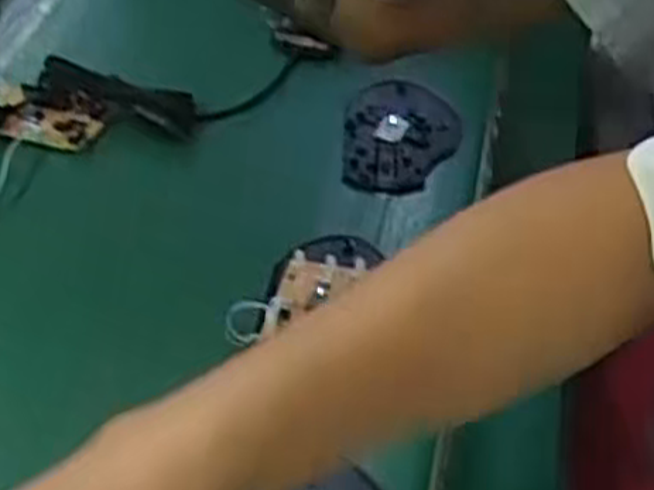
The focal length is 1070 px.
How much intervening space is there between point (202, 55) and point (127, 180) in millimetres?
187

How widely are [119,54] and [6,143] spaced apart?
24.9 cm

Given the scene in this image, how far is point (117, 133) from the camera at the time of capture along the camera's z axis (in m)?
0.738

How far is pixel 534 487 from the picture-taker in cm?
51.3

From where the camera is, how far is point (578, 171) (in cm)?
40.6

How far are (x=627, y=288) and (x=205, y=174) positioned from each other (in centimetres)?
42.7

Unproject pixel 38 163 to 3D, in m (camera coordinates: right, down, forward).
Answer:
(-0.189, -0.054, 0.726)

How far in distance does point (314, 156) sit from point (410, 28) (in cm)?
20.9

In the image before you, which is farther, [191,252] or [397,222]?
[191,252]

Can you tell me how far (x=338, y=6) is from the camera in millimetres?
567

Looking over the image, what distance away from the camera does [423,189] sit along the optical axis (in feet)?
2.175

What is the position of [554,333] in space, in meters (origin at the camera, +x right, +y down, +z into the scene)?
(0.086, 0.034, 0.398)

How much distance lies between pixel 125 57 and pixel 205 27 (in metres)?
0.118

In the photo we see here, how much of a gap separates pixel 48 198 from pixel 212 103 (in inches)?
9.85

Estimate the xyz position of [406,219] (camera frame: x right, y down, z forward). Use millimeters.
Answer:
(48, -15, 649)

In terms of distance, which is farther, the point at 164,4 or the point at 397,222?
the point at 164,4

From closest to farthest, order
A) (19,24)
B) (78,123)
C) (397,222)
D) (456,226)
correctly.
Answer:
(456,226) < (397,222) < (78,123) < (19,24)

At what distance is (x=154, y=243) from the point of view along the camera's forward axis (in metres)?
0.756

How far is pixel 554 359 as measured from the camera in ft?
1.328

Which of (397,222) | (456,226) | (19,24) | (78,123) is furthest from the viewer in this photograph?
(19,24)

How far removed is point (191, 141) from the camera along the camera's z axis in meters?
0.733

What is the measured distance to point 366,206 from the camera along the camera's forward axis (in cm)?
66.2

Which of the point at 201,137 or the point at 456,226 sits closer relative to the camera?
the point at 456,226
